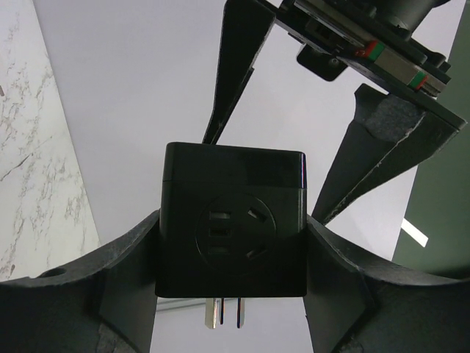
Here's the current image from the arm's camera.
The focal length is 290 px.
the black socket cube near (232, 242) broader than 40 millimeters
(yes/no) yes
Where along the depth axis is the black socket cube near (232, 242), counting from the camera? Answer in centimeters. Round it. 11
